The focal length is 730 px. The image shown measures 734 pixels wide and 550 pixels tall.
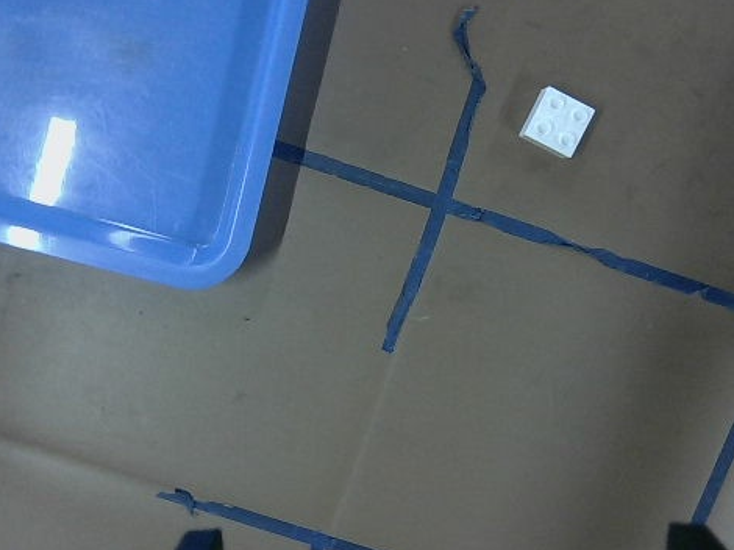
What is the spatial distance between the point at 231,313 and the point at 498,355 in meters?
0.175

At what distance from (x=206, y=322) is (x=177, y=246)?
5.3cm

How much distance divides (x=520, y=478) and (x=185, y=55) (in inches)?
13.67

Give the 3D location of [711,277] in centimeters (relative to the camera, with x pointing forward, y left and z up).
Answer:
(46.4, -22.3, -0.2)

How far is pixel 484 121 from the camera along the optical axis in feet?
1.482

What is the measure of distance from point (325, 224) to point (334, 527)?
0.672 feet

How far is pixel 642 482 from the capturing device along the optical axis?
1.586 feet

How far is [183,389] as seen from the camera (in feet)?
1.570

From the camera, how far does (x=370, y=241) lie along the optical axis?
46.3cm

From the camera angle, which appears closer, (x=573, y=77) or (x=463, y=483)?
(x=573, y=77)

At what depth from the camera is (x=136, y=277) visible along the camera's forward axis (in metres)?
0.435

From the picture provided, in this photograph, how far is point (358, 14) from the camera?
1.456ft

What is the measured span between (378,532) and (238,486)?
0.326 feet

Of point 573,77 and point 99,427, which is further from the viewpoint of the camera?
point 99,427

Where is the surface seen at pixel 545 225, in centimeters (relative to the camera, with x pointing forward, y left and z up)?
(46.0, -11.4, 3.1)

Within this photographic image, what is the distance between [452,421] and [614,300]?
13.2 cm

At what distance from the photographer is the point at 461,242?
46.2cm

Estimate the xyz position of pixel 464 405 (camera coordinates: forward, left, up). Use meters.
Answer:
(0.477, -0.064, -0.086)

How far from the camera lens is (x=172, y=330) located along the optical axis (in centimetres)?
47.3

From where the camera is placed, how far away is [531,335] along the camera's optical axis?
1.543 ft
